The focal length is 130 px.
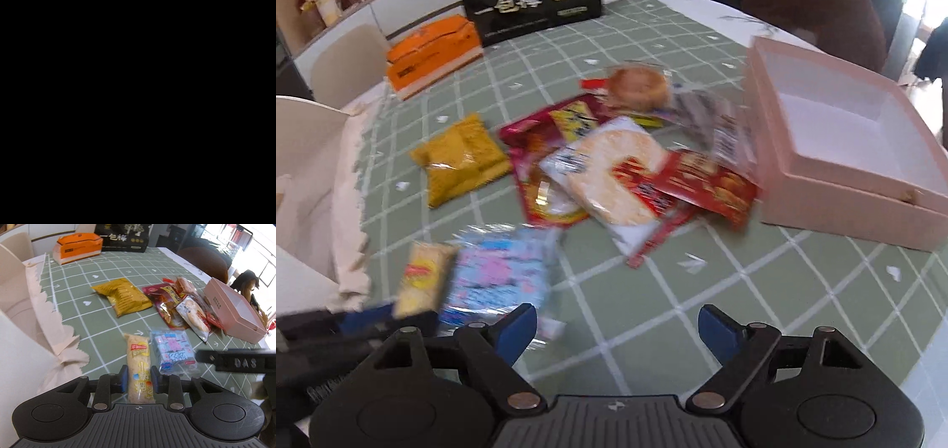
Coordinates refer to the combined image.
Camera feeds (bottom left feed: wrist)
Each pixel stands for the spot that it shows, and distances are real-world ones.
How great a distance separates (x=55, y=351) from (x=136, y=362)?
112 mm

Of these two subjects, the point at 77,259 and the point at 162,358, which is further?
the point at 77,259

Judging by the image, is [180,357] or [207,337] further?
[207,337]

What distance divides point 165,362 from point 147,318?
99mm

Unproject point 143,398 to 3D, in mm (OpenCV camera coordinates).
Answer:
(6, 61, 120)

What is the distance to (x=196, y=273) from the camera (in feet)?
1.661

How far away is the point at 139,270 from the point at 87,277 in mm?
163

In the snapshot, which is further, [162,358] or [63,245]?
[63,245]

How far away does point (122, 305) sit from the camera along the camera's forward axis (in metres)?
0.218

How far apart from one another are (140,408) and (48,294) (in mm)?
280

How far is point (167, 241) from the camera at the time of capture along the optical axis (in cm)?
174.1

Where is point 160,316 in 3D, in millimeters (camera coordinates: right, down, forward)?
(44, -43, 253)

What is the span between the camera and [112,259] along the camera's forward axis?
36.5 cm

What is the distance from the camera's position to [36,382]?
0.111 m

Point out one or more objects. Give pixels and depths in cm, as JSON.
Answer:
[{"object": "loose yellow foil pouch", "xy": [122, 296], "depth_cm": 22.0}, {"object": "orange tissue pack", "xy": [78, 246], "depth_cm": 28.8}]

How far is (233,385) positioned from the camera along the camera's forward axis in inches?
7.85

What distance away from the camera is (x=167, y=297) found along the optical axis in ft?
0.872

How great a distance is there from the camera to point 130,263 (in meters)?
0.373
